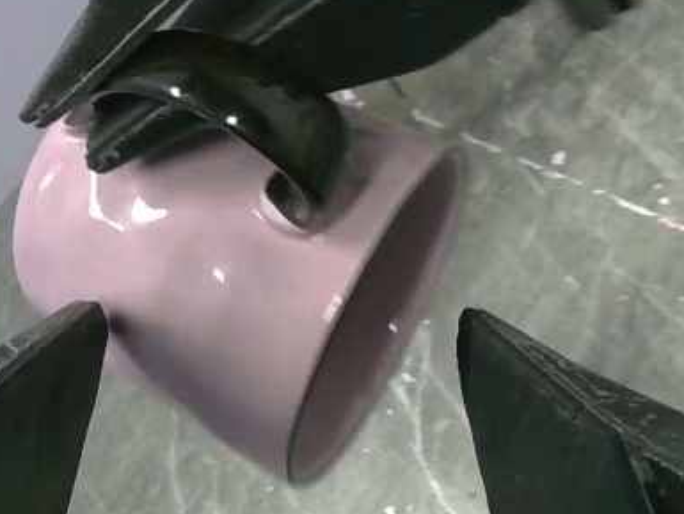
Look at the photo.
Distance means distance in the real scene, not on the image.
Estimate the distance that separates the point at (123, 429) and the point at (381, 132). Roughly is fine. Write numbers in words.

Thirty-seven centimetres.

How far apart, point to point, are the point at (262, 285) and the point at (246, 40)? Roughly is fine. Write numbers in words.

Four centimetres.

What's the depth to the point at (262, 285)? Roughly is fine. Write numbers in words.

Thirteen centimetres.

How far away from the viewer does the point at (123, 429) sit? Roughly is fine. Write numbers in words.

Forty-four centimetres.

